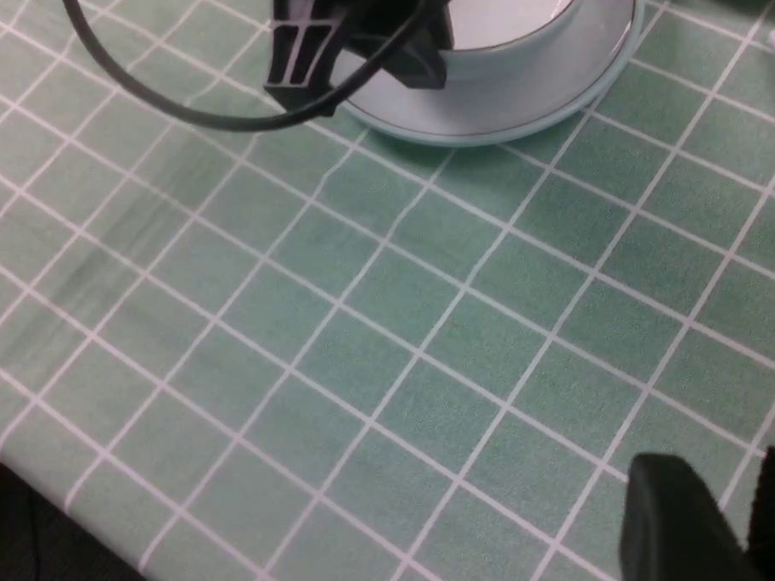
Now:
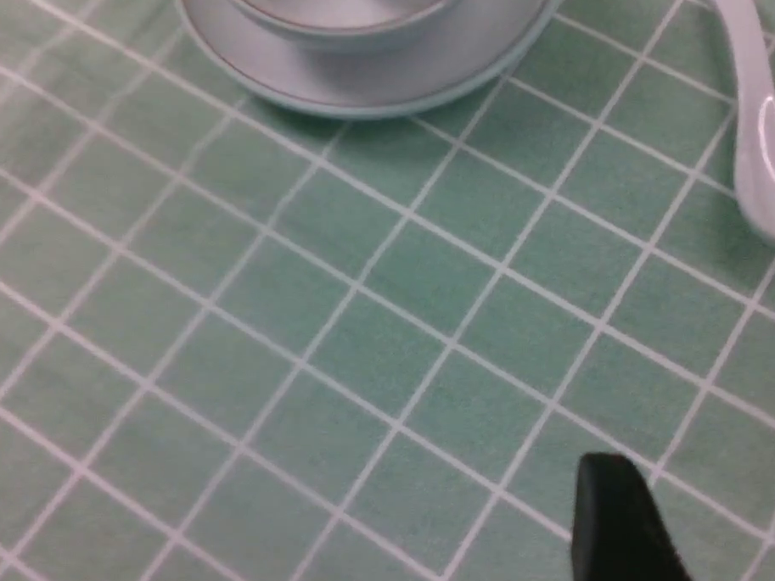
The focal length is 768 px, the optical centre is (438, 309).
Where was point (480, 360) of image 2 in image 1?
[579, 350]
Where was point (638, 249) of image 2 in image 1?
[720, 256]
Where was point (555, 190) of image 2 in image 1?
[639, 206]
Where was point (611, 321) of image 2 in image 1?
[698, 318]
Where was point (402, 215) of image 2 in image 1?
[502, 229]
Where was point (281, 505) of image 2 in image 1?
[405, 473]
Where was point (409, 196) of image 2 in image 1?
[508, 213]
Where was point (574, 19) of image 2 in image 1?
[648, 63]
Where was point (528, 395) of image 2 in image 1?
[624, 381]
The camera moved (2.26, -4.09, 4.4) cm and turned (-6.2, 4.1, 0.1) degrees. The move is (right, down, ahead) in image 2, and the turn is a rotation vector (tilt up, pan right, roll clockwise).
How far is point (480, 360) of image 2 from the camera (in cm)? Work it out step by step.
Same point in image 1: (579, 350)
Lens distortion: small
With the camera's turn undone = (579, 350) rotated by (6.2, -4.1, -0.1) degrees = (523, 267)
Shift in y = 267 - 360 = -93 px
Pixels from centre = 267 - 309 = -42 px
Depth = (focal length · move down - pixels from centre · move ahead) / shift = (768 · (-4.09) - (-42) · 4.4) / (-93) = (-3141.12 - (-184.8)) / (-93) = -2956.32 / (-93) = 31.8 cm
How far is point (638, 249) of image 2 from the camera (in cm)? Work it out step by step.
Same point in image 1: (720, 256)
Lens distortion: small
With the camera's turn undone = (720, 256) rotated by (6.2, -4.1, -0.1) degrees = (662, 173)
Shift in y = 173 - 249 = -76 px
Pixels from centre = 173 - 309 = -136 px
Depth = (focal length · move down - pixels from centre · move ahead) / shift = (768 · (-4.09) - (-136) · 4.4) / (-76) = (-3141.12 - (-598.4)) / (-76) = -2542.72 / (-76) = 33.5 cm
